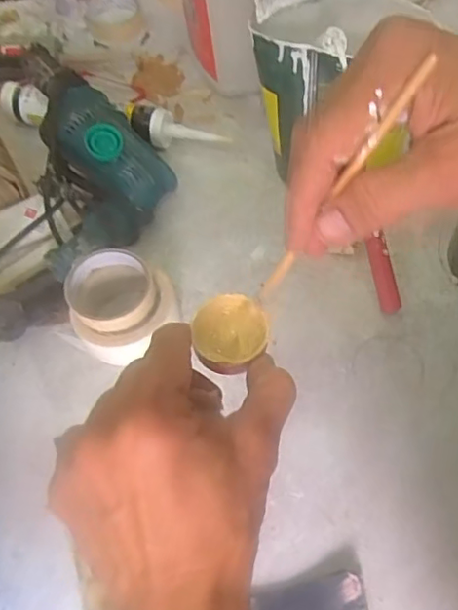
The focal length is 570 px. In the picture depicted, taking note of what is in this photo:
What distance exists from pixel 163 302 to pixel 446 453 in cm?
34.4

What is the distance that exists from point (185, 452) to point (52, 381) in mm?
456

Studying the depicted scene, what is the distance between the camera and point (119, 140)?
706 mm

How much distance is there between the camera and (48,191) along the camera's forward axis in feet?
2.351

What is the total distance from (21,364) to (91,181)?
22.3 centimetres

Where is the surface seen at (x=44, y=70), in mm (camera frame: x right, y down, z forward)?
(-214, -286, 757)

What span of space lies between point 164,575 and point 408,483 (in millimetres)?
400

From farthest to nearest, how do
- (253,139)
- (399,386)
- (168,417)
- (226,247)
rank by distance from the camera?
(253,139) > (226,247) > (399,386) > (168,417)

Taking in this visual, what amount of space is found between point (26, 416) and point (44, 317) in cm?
11.2

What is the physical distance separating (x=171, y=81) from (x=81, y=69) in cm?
12.5

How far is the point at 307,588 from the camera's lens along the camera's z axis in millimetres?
519

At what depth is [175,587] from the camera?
0.726 ft

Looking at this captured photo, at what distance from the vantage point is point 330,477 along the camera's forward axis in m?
0.570

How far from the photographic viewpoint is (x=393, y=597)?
0.506 metres

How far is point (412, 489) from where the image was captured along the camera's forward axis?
0.551 metres

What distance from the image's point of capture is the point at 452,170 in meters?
0.189

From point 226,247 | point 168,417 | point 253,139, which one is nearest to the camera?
point 168,417

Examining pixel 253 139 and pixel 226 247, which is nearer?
pixel 226 247

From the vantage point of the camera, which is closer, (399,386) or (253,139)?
(399,386)

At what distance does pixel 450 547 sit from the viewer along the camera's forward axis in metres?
0.522

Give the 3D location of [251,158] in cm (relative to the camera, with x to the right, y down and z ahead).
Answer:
(3.9, -20.0, 78.8)

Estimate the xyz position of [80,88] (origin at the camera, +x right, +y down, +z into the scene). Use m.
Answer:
(-0.171, -0.264, 0.746)
